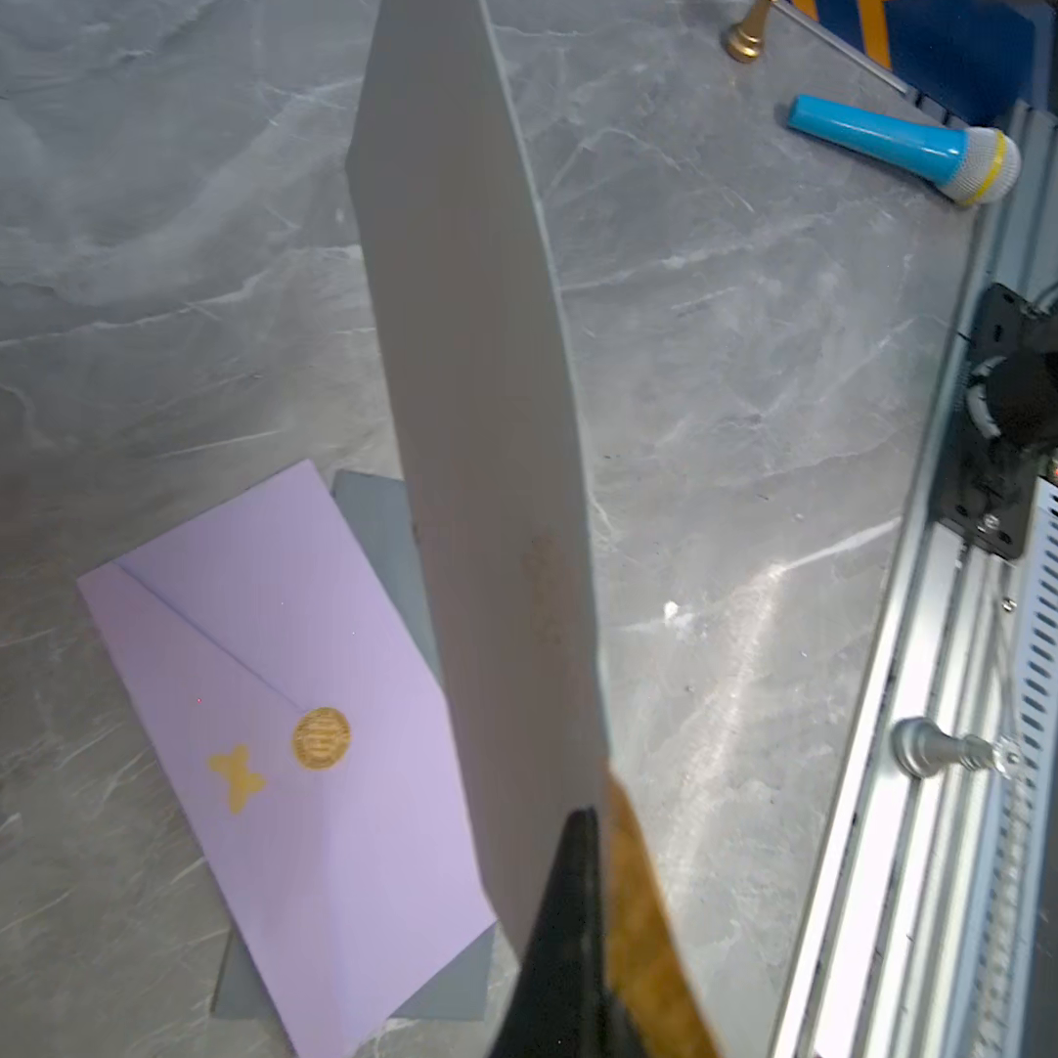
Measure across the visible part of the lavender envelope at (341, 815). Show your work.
Real span ≈ 22.0 cm
Edge pixels: (201, 516), (422, 986)
Span in pixels = √((422 − 201)² + (986 − 516)²) = 519 px
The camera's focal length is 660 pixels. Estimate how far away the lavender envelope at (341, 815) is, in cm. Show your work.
Distance from the camera = focal length × real span / span in pixels = 660 × 22.0 / 519 = 28.0 cm
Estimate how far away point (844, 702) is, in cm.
37.6
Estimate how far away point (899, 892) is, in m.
0.353
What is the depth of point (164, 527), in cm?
31.1
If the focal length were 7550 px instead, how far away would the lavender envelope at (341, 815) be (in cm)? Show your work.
Distance from the camera = focal length × real span / span in pixels = 7550 × 22.0 / 519 = 320.0 cm
